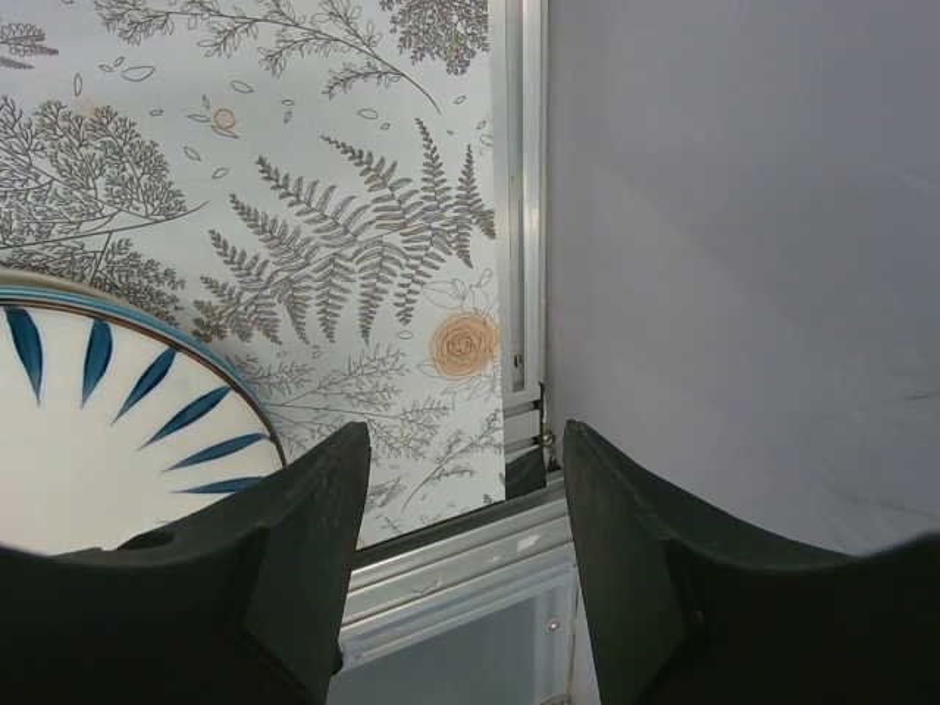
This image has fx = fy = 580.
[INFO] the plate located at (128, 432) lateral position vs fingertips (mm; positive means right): -143
